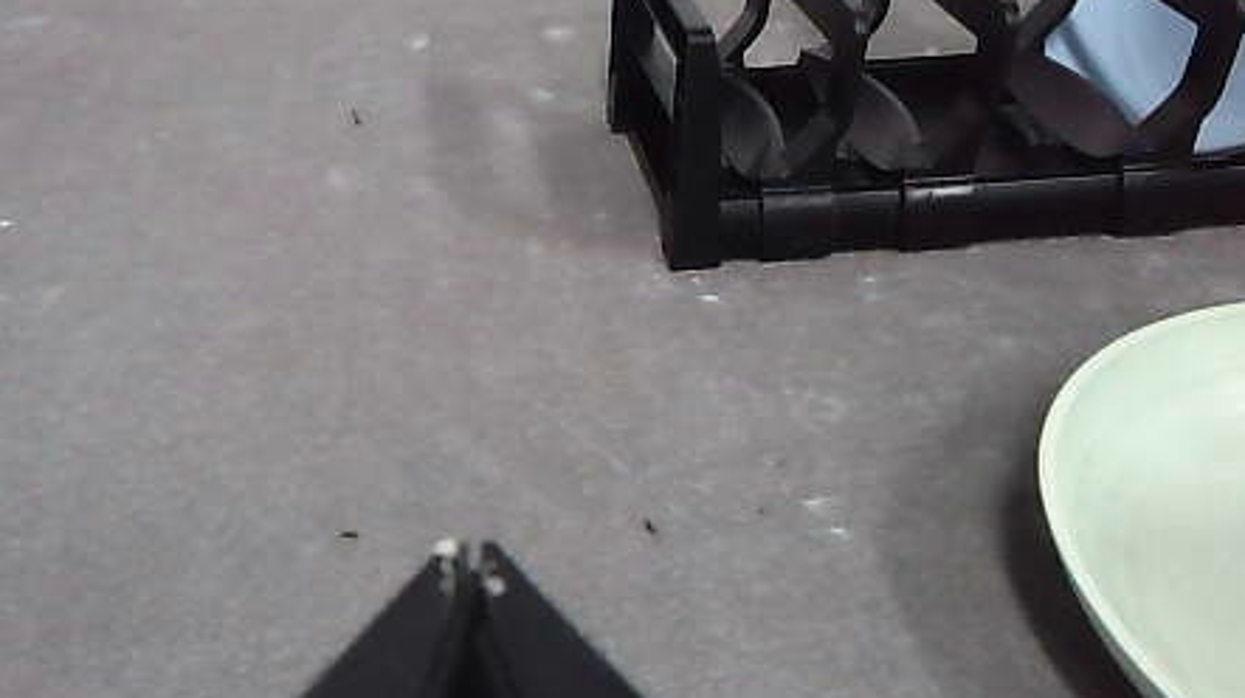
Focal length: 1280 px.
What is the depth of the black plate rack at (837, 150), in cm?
42.6
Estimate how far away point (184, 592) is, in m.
0.294
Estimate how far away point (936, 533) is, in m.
0.305
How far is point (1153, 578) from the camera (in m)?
0.284
